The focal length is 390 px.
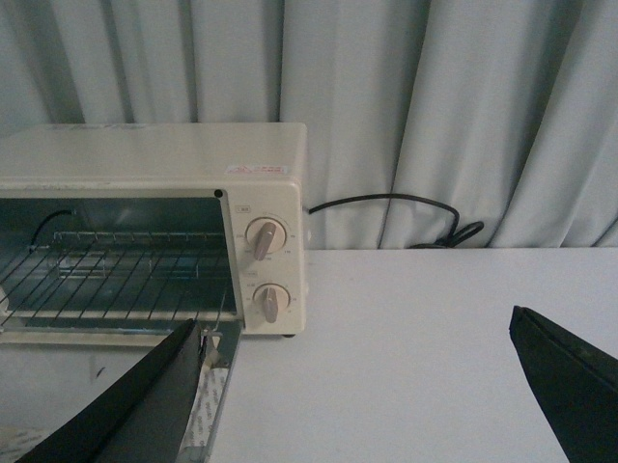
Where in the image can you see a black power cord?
(391,196)

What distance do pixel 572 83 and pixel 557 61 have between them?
0.111 feet

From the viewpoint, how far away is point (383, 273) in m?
0.555

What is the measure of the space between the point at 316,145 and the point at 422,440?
358mm

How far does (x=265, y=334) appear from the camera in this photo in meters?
0.451

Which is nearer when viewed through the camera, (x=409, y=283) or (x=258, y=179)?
(x=258, y=179)

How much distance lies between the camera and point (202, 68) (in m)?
0.455

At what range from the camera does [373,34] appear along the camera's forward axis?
0.440m

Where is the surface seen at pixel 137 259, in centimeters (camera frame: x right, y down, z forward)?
(-22.7, 3.1, 50.5)

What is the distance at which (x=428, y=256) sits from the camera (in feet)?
1.947

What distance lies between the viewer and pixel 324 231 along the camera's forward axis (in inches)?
23.32

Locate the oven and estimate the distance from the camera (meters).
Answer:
(261, 192), 0.326 meters

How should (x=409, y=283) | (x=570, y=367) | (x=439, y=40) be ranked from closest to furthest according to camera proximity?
(x=570, y=367)
(x=439, y=40)
(x=409, y=283)

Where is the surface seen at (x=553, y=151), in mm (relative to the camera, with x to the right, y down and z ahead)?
(318, -110, 496)

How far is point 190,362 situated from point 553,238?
2.129ft

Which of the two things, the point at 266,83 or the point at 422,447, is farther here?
the point at 266,83

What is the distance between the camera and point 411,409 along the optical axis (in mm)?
368

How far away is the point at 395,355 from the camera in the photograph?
16.73 inches

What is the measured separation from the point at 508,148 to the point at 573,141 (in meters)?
0.074
